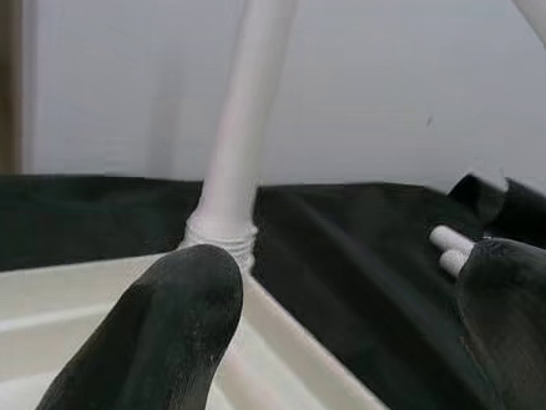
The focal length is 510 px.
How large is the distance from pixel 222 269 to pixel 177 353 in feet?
0.086

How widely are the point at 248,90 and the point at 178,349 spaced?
27.5 cm

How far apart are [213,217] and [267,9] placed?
0.138 metres

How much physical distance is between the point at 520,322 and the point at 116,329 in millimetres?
59

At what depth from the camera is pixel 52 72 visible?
481mm

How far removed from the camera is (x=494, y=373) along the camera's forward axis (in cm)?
8.3

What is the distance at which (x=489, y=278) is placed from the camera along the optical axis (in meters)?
0.083

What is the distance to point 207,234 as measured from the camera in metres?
0.353

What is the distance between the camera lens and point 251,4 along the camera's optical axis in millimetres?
324

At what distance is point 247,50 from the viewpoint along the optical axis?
0.321 m

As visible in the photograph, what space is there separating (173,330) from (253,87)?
27.3 cm

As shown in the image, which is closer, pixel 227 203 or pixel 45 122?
pixel 227 203

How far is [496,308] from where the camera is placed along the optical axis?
0.080 m

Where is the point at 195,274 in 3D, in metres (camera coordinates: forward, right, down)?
(0.085, -0.013, 0.012)

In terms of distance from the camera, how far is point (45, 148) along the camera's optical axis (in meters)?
0.496

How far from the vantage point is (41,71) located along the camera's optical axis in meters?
0.477

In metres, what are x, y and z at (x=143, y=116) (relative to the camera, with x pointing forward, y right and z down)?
(0.521, -0.127, -0.087)

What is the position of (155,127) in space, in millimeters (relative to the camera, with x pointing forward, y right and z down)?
(527, -118, -77)
